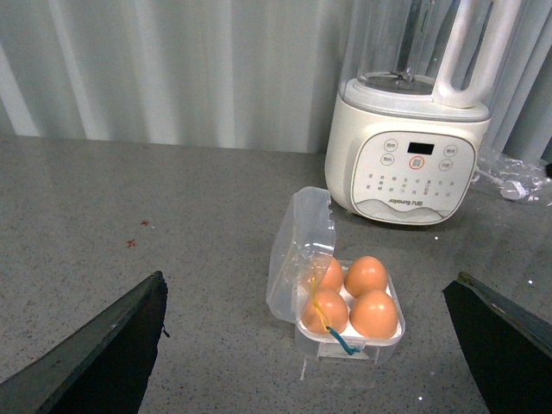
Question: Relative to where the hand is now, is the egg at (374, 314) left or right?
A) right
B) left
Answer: A

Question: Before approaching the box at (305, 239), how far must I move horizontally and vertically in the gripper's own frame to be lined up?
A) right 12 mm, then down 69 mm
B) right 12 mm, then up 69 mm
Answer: A

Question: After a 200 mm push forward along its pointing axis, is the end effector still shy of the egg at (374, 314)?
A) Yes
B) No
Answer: B

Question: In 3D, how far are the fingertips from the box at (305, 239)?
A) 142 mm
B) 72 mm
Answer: A

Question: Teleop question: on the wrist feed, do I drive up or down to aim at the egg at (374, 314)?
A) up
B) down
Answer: B

